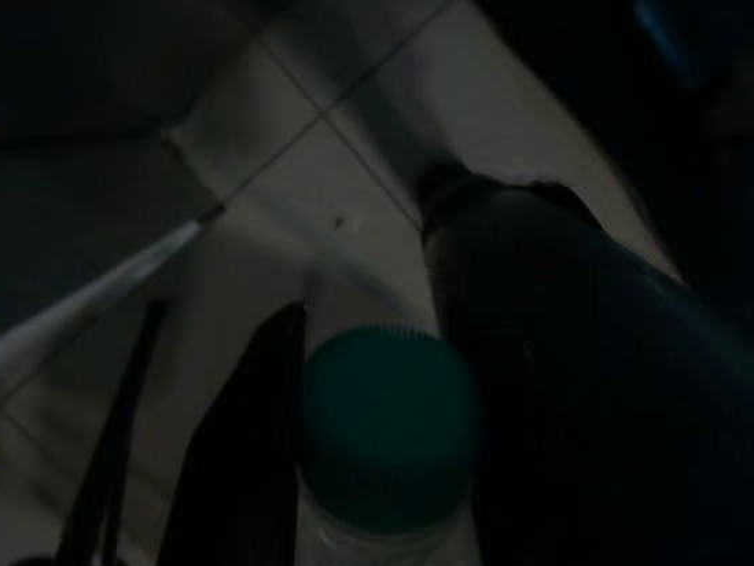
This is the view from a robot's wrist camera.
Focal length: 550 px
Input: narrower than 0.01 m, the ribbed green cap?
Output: No.
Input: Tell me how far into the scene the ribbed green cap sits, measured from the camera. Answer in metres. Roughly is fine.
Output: 0.08 m.
